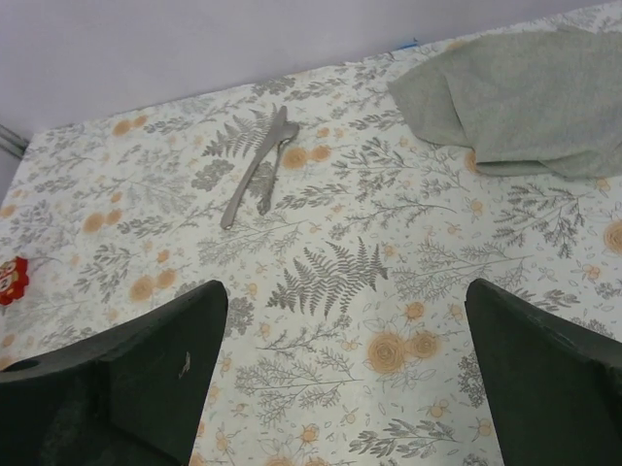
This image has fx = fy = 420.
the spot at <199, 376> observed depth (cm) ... 13
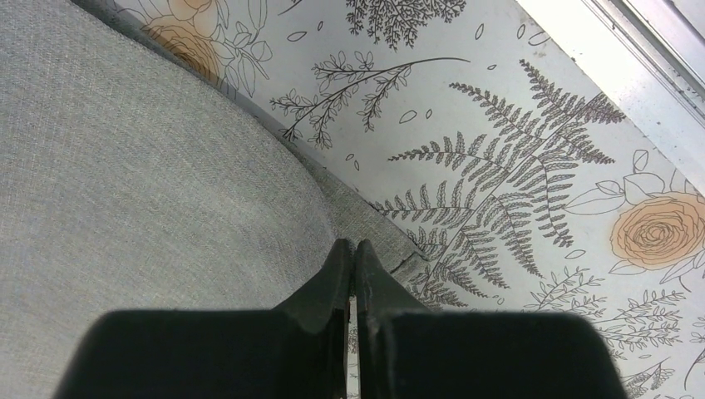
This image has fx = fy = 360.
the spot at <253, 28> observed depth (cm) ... 15
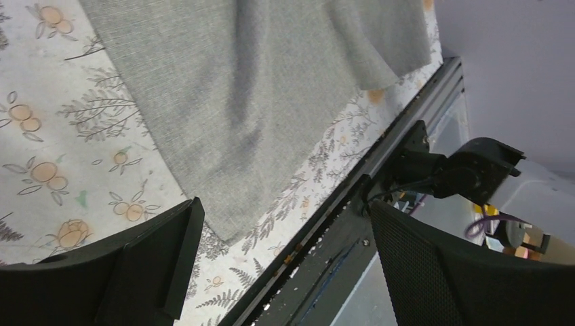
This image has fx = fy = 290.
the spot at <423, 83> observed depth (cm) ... 50
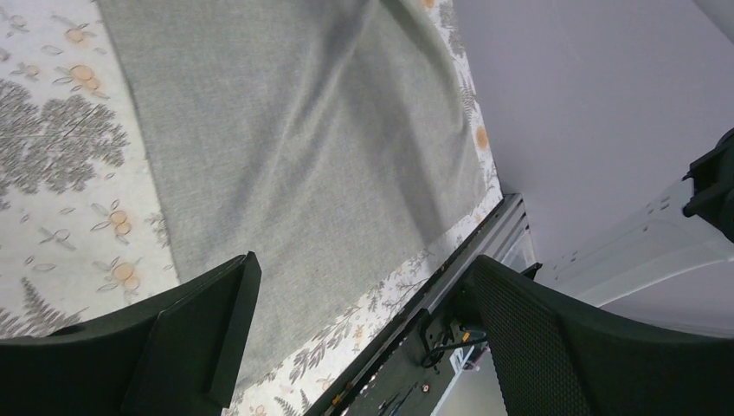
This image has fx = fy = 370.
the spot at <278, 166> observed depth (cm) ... 34
